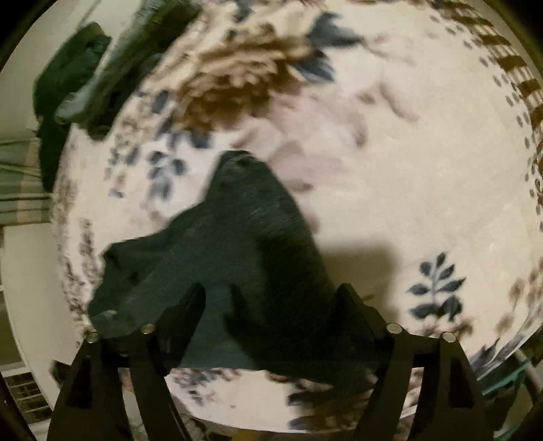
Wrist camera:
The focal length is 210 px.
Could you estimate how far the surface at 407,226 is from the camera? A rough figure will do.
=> 13 centimeters
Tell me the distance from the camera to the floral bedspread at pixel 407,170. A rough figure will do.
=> 12 centimeters
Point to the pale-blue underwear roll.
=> The camera can't see the pale-blue underwear roll from here.
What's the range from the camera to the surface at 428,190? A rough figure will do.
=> 12 centimeters
